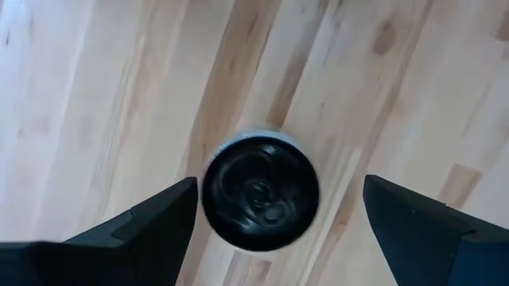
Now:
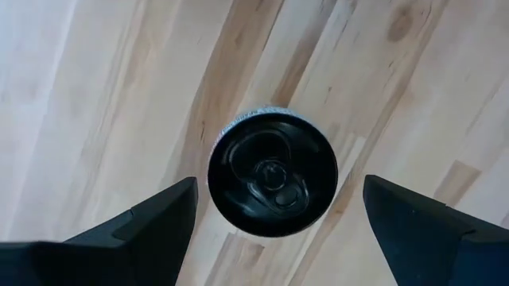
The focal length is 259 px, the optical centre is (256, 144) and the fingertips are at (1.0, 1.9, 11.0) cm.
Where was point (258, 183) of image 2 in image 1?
[247, 201]
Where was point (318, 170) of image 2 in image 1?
[301, 184]
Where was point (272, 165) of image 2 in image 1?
[258, 184]
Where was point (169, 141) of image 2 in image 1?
[173, 165]
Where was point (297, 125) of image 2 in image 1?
[281, 147]
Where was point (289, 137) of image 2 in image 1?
[273, 158]
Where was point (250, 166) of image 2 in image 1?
[240, 185]
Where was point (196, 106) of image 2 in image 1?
[194, 132]
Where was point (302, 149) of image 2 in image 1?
[284, 167]
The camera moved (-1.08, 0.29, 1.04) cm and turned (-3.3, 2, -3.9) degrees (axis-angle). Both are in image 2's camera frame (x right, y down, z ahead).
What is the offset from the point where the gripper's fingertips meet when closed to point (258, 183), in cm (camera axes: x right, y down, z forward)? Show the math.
Same point in image 1: (247, 201)
Lens distortion: small
Corrected for the turn = (247, 201) rotated by (3.3, -2, 3.9) degrees = (235, 185)
Parallax in x = 235 - 258 = -23 px
Pixels from centre = 235 - 256 = -21 px
Depth = (focal length * move right - pixels from centre * move ahead) / parallax = (259 * (-1.08) - (-21) * 1.04) / (-23) = (-279.72 - (-21.84)) / (-23) = -257.88 / (-23) = 11.2 cm
Right of the camera = (x - centre x) * depth / focal length = (258 - 256) * 11.2 / 259 = 0.1 cm
Down from the camera = (y - centre y) * depth / focal length = (183 - 144) * 11.2 / 259 = 1.7 cm
Offset = (right, down, depth) - fingertips = (0.1, 1.7, 11.2) - (1.0, 1.9, 11.0) = (-0.9, -0.2, 0.2) cm
If I closed now, would that point be between the fingertips? yes
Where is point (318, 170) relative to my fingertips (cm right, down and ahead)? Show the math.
Same point in image 1: (301, 184)
Lens distortion: small
Corrected for the turn = (301, 184) rotated by (3.3, -2, 3.9) degrees = (289, 171)
Parallax in x = 289 - 318 = -29 px
Pixels from centre = 289 - 256 = 33 px
Depth = (focal length * move right - pixels from centre * move ahead) / parallax = (259 * (-1.08) - 33 * 1.04) / (-29) = (-279.72 - 34.32) / (-29) = -314.04 / (-29) = 10.8 cm
Right of the camera = (x - centre x) * depth / focal length = (318 - 256) * 10.8 / 259 = 2.6 cm
Down from the camera = (y - centre y) * depth / focal length = (170 - 144) * 10.8 / 259 = 1.1 cm
Offset = (right, down, depth) - fingertips = (2.6, 1.1, 10.8) - (1.0, 1.9, 11.0) = (1.6, -0.8, -0.2) cm
If I closed now, would that point be between the fingertips? yes
